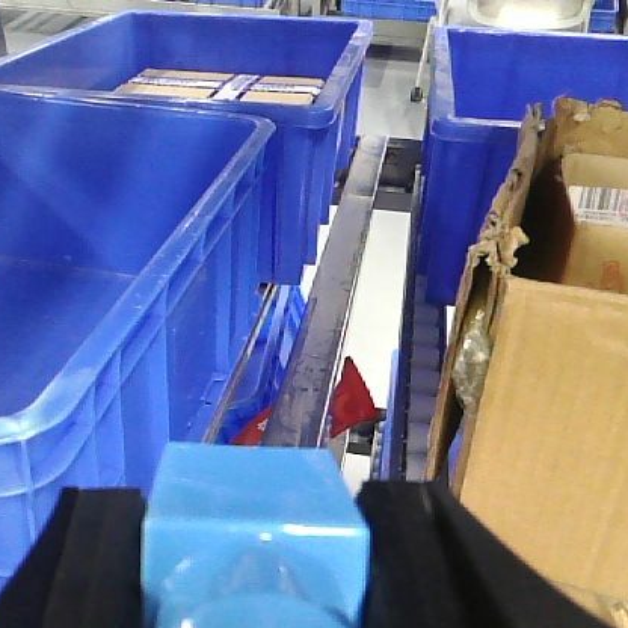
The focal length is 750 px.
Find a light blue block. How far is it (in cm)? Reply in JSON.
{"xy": [257, 581], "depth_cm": 9.1}
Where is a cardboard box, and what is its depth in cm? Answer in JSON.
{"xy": [610, 379], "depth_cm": 29.5}
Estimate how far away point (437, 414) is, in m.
0.351
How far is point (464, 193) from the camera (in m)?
0.651
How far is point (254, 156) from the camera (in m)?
0.509
